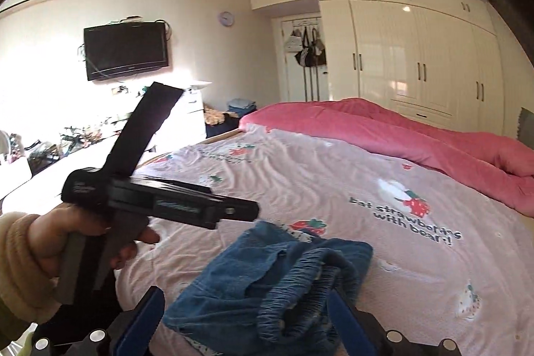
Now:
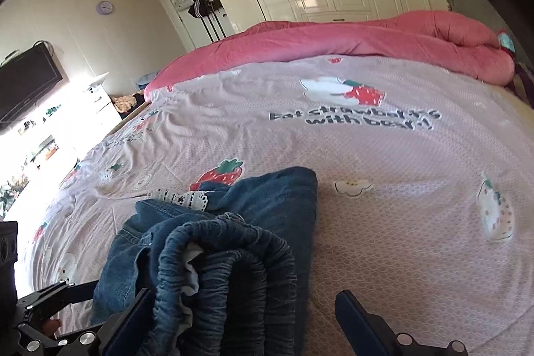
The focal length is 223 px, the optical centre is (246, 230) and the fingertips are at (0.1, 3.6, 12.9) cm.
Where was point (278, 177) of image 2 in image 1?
[356, 245]
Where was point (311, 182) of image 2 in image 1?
[370, 254]
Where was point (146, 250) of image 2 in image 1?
[282, 252]
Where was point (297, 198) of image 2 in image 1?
[363, 259]
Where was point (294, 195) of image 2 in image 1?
[362, 257]
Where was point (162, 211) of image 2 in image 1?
[282, 234]
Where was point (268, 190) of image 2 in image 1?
[349, 249]
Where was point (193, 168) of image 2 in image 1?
[289, 212]
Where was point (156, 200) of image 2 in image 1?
[276, 226]
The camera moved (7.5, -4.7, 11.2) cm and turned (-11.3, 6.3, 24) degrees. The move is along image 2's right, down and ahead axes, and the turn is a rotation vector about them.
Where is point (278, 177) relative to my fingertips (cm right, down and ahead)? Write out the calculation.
Match in image 1: (356, 245)
Lens distortion: too large to triangulate
Depth by eye ~ 15.8 cm
Right of the camera = (x - centre x) * depth / focal length = (278 - 246) * 15.8 / 223 = 2.3 cm
Down from the camera = (y - centre y) * depth / focal length = (177 - 230) * 15.8 / 223 = -3.8 cm
From the fingertips = (right, down, depth) - fingertips = (2.3, -3.8, 15.8) - (0.1, 3.6, 12.9) = (2.2, -7.4, 2.9) cm
Would the fingertips close on that exact spot? no
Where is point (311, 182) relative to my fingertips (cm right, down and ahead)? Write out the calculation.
Match in image 1: (370, 254)
Lens distortion: too large to triangulate
Depth by eye ~ 15.5 cm
Right of the camera ~ 4.8 cm
Down from the camera ~ -3.5 cm
From the fingertips = (right, down, depth) - fingertips = (4.8, -3.5, 15.5) - (0.1, 3.6, 12.9) = (4.7, -7.1, 2.6) cm
Would the fingertips close on that exact spot? no
